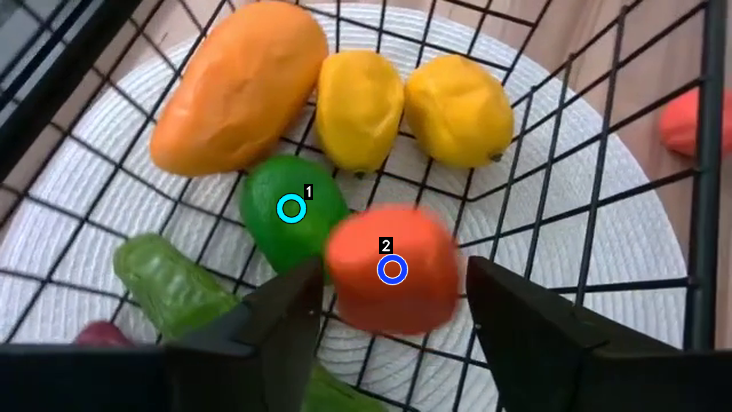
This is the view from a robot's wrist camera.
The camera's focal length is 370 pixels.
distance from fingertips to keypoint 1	3 inches
